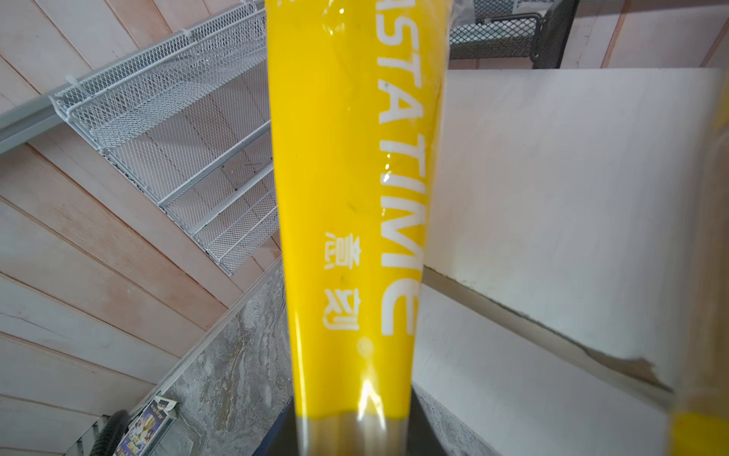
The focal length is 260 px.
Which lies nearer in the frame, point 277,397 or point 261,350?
point 277,397

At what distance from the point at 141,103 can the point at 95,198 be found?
194mm

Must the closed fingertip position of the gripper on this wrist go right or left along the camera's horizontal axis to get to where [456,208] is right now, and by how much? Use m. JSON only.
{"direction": "right", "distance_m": 0.061}

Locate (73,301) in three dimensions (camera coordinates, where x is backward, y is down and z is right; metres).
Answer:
(-0.423, 0.122, -0.453)

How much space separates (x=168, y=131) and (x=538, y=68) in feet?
1.700

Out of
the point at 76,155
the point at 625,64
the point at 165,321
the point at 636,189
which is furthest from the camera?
the point at 165,321

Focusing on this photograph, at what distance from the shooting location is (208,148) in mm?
492

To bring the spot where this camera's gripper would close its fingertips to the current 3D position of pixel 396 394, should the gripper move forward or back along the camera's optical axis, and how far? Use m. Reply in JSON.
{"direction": "back", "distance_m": 0.033}

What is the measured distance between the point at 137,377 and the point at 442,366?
615 mm

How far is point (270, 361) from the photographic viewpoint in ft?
1.572

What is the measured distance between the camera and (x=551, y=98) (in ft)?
0.580

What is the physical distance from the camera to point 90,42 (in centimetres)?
34.8

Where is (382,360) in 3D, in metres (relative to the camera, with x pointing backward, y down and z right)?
(-0.060, 0.030, 0.008)

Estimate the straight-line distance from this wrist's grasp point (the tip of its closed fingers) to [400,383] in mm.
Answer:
38

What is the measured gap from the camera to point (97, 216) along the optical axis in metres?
0.410

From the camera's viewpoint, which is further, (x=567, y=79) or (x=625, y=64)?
(x=625, y=64)

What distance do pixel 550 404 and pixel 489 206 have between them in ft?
0.970

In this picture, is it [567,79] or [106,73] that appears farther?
[106,73]

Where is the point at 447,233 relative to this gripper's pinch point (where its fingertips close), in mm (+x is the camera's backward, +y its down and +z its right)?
(-36, -46, 53)

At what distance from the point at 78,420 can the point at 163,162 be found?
0.491 meters

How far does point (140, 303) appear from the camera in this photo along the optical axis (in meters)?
0.497

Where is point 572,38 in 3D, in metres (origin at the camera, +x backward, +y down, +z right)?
(-0.298, -0.203, 0.266)

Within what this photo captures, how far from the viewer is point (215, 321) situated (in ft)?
2.059

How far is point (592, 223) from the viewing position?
112 mm

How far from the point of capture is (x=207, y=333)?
0.616m

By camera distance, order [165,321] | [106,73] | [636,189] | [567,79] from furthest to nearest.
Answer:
1. [165,321]
2. [106,73]
3. [567,79]
4. [636,189]

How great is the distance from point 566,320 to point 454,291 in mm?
39
